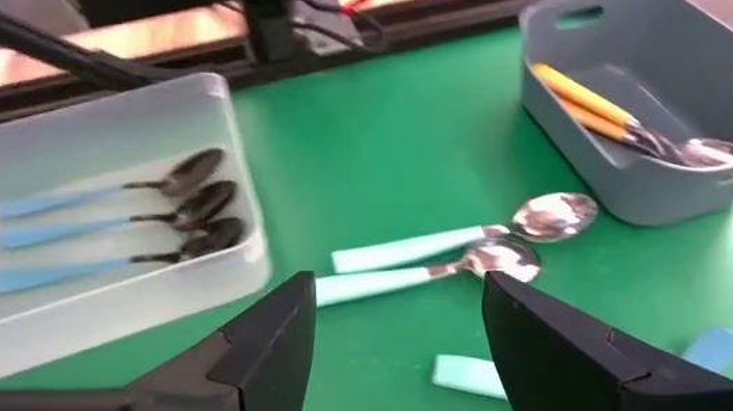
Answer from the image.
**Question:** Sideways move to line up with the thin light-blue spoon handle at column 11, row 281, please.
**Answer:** 27.4cm left

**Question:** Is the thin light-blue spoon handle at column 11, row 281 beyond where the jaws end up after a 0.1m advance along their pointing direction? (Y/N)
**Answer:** Y

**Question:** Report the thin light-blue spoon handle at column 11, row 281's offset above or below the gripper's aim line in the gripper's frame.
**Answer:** 10.7cm down

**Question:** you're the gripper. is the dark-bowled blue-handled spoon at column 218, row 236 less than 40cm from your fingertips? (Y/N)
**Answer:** Y

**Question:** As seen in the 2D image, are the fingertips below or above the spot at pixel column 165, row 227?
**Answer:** below

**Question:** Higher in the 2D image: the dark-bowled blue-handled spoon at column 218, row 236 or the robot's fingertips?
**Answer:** the dark-bowled blue-handled spoon at column 218, row 236

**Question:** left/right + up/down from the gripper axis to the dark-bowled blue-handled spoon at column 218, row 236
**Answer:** 11.8cm left, then 7.4cm down

